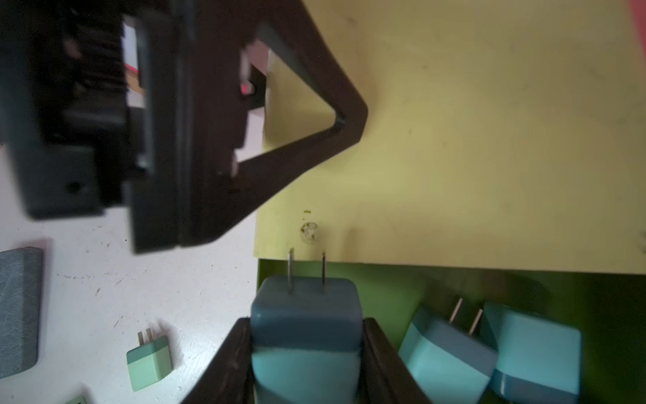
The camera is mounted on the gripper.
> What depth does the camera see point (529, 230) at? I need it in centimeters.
10.5
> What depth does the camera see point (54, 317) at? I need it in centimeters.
31.4
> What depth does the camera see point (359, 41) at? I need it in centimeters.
11.6
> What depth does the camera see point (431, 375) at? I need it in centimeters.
13.5
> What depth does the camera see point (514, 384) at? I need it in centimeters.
13.3
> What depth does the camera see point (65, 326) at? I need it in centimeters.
31.1
